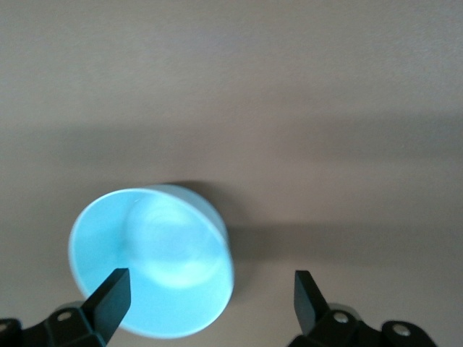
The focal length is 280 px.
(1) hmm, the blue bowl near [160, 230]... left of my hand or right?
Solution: Left
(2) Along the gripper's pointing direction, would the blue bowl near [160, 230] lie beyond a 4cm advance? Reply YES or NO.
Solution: YES
